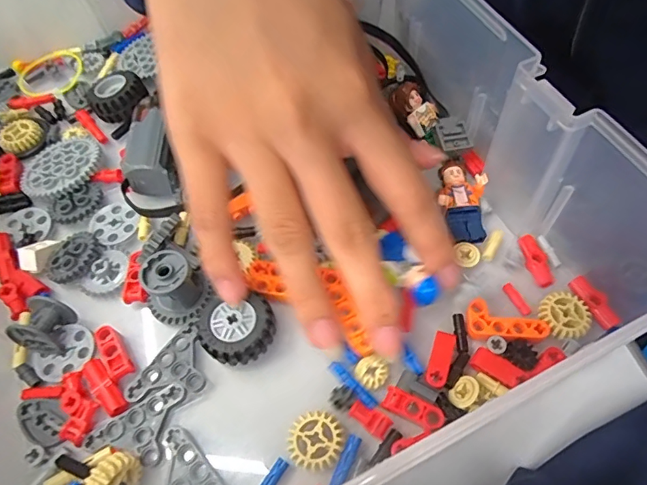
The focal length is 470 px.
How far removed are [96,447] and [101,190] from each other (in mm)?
123

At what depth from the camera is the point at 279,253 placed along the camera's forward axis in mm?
171

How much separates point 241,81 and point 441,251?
0.324ft

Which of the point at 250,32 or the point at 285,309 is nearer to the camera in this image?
the point at 250,32

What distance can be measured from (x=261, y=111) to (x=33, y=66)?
0.217 meters

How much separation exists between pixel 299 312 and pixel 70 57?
234 mm

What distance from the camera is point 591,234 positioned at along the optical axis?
203 mm

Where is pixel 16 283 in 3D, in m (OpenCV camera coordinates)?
(-0.134, 0.018, 0.217)

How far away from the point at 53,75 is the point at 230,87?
19.8 centimetres

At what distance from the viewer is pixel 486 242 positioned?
0.210m

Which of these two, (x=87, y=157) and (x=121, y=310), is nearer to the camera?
(x=121, y=310)

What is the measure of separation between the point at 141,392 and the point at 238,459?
0.047 meters

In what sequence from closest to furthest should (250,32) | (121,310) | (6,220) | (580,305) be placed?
(250,32) → (580,305) → (121,310) → (6,220)

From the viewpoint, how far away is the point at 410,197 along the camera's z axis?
0.570ft

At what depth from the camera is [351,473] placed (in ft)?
0.541

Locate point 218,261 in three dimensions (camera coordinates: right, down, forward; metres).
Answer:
(-0.039, 0.007, 0.180)

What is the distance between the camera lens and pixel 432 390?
17.4cm

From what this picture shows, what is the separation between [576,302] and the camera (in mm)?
186

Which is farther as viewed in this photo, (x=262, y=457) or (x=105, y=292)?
(x=105, y=292)

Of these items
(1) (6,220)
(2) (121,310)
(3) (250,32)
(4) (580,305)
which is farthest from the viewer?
(1) (6,220)

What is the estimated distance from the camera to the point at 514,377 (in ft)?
0.568

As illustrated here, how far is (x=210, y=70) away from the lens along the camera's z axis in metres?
0.165

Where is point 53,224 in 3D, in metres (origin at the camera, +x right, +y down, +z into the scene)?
(-0.129, -0.009, 0.236)
